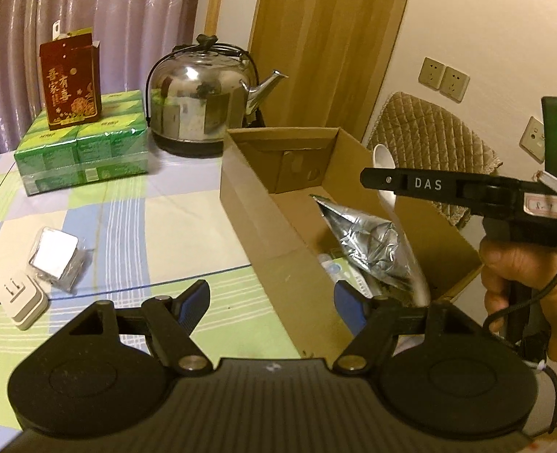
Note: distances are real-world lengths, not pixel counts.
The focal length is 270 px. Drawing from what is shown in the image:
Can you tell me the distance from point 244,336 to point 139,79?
1376mm

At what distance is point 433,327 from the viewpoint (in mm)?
73

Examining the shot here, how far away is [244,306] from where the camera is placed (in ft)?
1.027

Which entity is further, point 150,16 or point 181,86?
point 150,16

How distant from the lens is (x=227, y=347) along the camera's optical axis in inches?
10.59

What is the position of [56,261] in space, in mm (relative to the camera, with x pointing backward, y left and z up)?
(-252, 273, -45)

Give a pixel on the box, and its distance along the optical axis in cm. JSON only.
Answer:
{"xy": [249, 213], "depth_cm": 32.4}

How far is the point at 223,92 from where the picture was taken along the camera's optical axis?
481 millimetres

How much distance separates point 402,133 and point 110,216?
0.776 metres

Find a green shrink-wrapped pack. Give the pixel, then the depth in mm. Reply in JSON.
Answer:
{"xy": [82, 155], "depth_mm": 359}

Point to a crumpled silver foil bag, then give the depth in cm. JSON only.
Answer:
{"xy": [369, 242], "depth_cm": 30.4}

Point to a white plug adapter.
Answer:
[22, 300]

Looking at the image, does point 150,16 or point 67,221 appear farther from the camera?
point 150,16

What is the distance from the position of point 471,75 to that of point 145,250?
85.6 cm

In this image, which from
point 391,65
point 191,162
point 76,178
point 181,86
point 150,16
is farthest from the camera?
point 150,16

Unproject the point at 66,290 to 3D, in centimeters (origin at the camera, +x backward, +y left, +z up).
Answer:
(-25.9, 26.5, -8.2)

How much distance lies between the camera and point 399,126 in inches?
28.64

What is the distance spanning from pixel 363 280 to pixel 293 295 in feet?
0.308

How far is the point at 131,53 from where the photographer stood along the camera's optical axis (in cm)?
99.4

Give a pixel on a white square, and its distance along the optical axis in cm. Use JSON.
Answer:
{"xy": [56, 257], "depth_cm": 25.4}

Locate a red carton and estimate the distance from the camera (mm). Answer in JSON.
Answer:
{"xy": [69, 87], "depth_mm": 311}

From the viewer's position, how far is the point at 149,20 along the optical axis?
2.996ft

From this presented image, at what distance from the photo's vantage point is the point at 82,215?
0.349m
